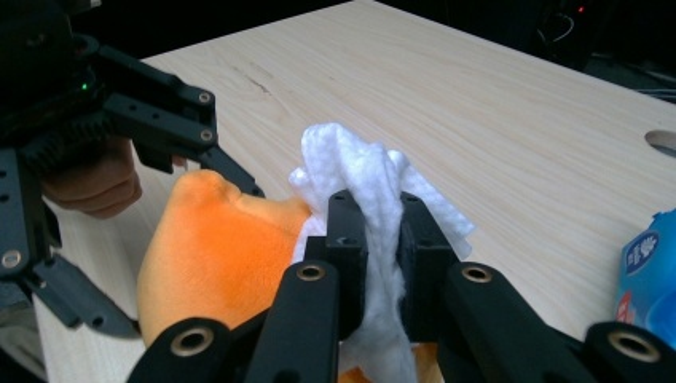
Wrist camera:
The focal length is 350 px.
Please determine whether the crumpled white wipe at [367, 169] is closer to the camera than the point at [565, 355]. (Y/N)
N

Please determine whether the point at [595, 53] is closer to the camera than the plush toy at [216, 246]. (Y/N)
N

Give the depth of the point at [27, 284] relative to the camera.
11.9 centimeters

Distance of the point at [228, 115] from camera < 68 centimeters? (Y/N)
Y

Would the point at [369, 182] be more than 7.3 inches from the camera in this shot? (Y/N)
N

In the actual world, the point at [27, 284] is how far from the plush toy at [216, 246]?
7.4 centimeters

